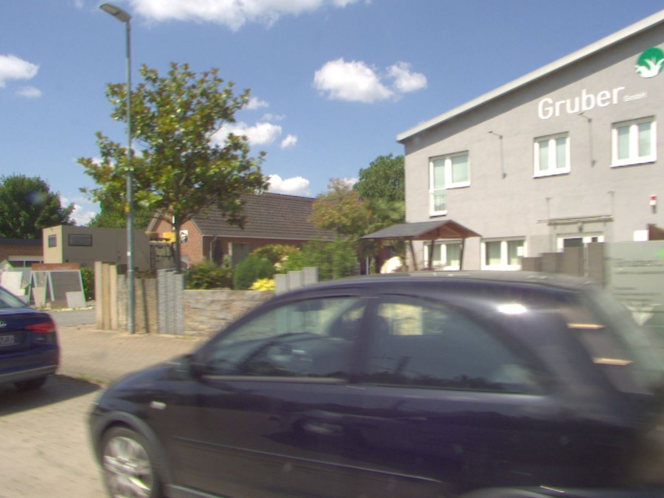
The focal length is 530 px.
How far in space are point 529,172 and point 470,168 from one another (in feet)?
7.46

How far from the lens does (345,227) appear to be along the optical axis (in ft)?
54.1

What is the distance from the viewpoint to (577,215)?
53.1ft

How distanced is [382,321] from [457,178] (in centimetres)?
1804

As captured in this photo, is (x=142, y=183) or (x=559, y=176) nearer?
(x=142, y=183)

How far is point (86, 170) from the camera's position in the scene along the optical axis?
12912 mm

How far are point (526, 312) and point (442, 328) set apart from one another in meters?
0.55

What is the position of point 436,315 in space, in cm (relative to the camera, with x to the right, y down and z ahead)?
(46, 28, 230)

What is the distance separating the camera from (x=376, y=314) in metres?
2.44

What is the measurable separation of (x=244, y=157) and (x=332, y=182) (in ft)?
15.6

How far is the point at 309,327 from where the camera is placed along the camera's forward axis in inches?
163

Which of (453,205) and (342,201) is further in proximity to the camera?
(453,205)

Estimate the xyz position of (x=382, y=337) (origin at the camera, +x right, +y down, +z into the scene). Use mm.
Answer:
(246, 409, 2520)

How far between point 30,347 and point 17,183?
42.6 meters

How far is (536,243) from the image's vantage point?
1713 centimetres

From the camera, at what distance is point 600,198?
51.4 ft

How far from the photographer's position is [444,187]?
2011cm

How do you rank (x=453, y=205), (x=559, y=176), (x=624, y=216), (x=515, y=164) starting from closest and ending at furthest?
(x=624, y=216)
(x=559, y=176)
(x=515, y=164)
(x=453, y=205)

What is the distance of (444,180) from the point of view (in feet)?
66.1

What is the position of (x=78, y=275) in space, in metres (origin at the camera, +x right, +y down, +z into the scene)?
(-9.53, 0.99, 20.72)

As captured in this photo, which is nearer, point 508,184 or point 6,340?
point 6,340

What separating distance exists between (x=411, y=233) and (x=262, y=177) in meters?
4.21

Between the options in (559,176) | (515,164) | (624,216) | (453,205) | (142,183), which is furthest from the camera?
(453,205)
